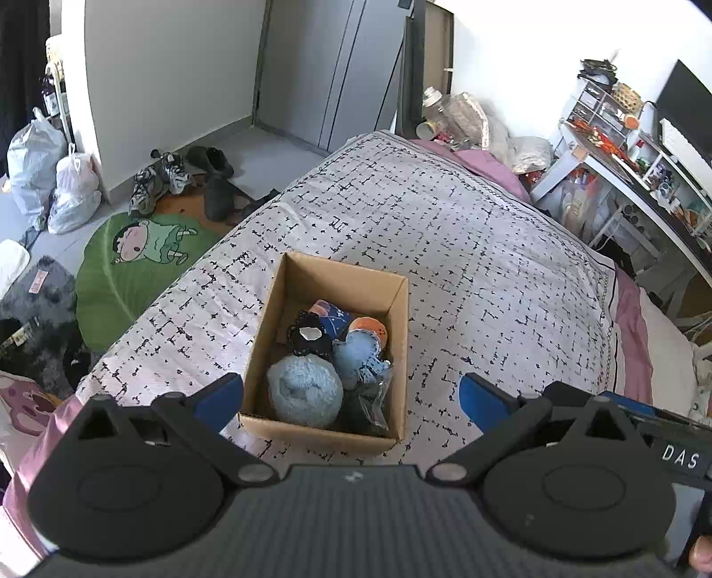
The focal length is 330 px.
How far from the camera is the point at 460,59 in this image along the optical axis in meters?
0.98

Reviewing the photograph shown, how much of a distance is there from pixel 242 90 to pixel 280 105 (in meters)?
0.22

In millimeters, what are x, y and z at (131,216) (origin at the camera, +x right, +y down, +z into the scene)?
(-854, -309, 1046)

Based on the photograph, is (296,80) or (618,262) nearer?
(618,262)

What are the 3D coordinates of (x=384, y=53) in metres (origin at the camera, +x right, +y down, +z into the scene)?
(0.131, -1.005, 1.096)

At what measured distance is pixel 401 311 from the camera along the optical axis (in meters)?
0.39

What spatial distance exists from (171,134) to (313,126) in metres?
0.70

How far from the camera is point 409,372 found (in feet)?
1.41

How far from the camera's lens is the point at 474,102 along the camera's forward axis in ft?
2.71

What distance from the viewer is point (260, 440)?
13.39 inches

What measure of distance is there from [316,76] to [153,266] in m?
1.11

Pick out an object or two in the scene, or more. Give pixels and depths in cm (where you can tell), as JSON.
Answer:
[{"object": "open cardboard box", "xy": [285, 307]}, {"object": "blue plush", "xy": [358, 354], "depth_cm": 37.3}, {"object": "green cartoon mat", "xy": [134, 262], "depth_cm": 94.5}]

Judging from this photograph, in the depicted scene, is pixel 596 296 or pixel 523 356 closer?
pixel 523 356

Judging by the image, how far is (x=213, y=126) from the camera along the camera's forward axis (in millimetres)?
1387

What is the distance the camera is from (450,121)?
0.95 metres

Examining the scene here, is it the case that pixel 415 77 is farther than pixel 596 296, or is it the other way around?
pixel 415 77

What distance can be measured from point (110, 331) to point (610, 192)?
183.0cm

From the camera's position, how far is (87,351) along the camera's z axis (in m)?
0.72
